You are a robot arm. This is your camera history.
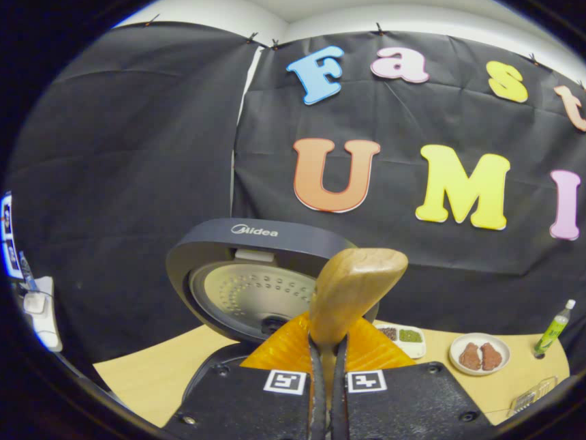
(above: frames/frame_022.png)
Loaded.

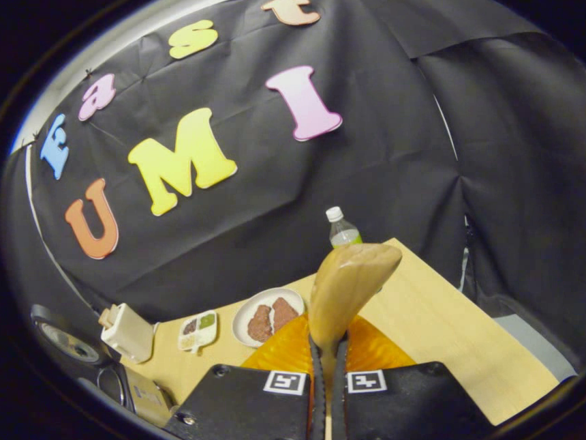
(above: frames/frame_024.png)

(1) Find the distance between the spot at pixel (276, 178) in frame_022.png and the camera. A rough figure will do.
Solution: The spot at pixel (276, 178) in frame_022.png has a depth from the camera of 83 centimeters.
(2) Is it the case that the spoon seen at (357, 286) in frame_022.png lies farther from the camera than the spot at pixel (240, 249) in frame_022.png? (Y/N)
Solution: N.
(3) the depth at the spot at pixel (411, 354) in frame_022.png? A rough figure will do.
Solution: Relative to the camera, the spot at pixel (411, 354) in frame_022.png sits at a depth of 39 centimeters.
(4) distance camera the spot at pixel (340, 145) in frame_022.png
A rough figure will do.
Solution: The photo places the spot at pixel (340, 145) in frame_022.png at a depth of 74 centimeters.
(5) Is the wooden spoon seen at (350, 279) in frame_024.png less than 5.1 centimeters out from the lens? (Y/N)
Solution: N.
